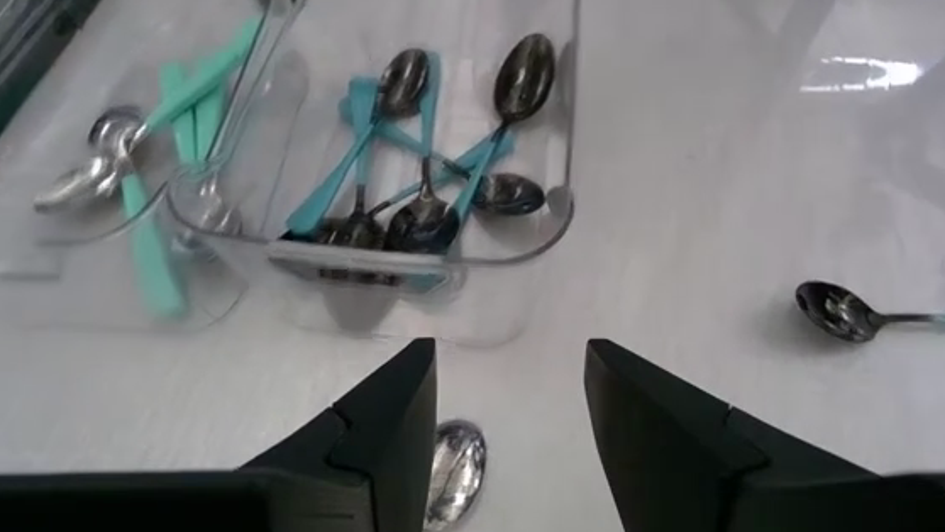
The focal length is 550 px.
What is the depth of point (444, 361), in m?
0.289
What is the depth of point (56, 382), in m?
0.293
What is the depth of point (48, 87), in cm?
42.3
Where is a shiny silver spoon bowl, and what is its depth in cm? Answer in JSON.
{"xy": [453, 470], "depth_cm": 25.7}
